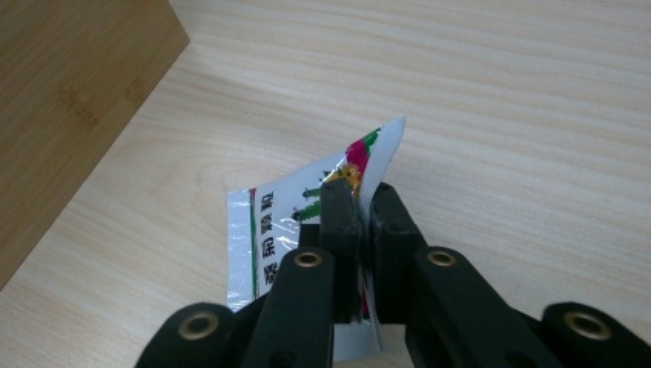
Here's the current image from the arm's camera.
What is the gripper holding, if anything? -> It is pinching a small white packet with colourful printing.
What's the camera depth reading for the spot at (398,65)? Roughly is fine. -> About 17 centimeters from the camera.
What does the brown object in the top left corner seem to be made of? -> Wood, perhaps bamboo
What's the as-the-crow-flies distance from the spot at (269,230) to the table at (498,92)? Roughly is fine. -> I get 12 centimeters.
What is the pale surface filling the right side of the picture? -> It is a light tabletop or similar flat surface with a wood-grain pattern.
